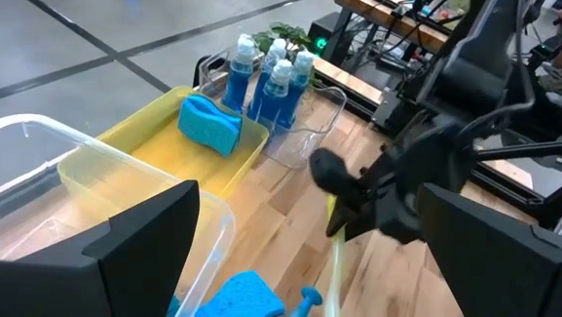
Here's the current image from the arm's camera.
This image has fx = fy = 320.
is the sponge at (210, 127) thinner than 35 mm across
No.

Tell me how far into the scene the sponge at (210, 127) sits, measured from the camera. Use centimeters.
Roughly 53.0 cm.

